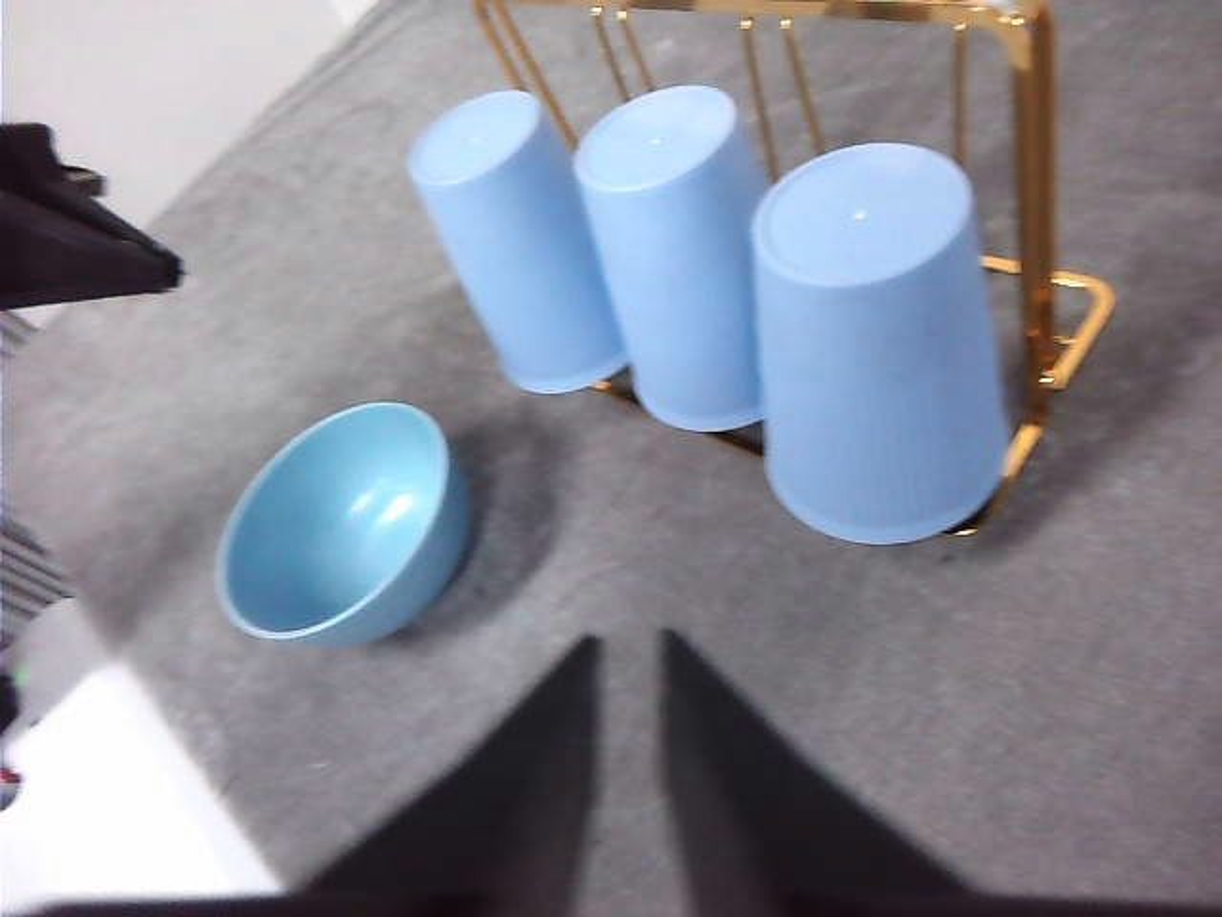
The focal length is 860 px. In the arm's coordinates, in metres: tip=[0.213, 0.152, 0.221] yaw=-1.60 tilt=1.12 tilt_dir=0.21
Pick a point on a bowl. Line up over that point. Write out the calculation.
Bowl: at (346, 522)
Going straight down, the gripper lands: below the image
Offset right in the image ≈ -0.235 m
Offset up in the image ≈ 0.196 m
Image right, in the arm's axes = (cos(yaw), sin(yaw)) = (cos(-1.60), sin(-1.60)) = (-0.029, -1.000)
Image up, in the arm's axes = (-sin(yaw), cos(yaw)) = (1.000, -0.029)
Move = offset right · image right + offset up · image up = -0.235 · (-0.029, -1.000) + 0.196 · (1.000, -0.029) = (0.203, 0.229) m
New position = tip + move = (0.213, 0.152) + (0.203, 0.229) = (0.416, 0.381) m
Length of the move = √(0.203² + 0.229²) = 0.306 m
Lined up before the move (within 0.02 m)? 0.306 ≥ 0.02, so no
